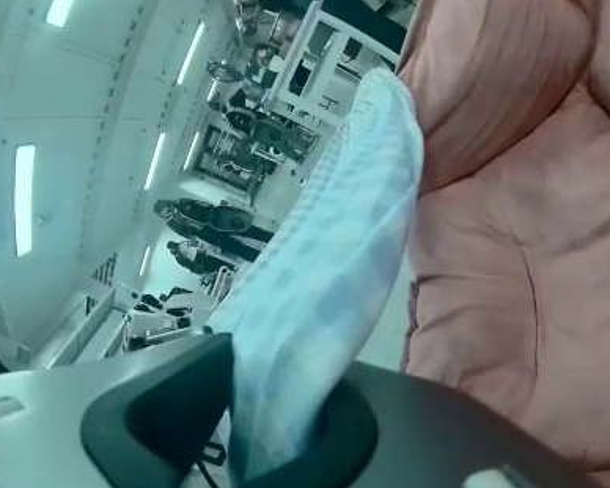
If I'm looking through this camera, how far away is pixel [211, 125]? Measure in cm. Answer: 376.1cm.
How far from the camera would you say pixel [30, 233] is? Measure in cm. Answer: 133.1cm.
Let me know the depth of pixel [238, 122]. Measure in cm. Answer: 267.5cm.
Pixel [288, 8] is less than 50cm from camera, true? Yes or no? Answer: No.
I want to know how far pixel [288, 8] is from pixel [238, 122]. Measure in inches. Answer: 74.2in.
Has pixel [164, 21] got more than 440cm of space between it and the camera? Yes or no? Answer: No.
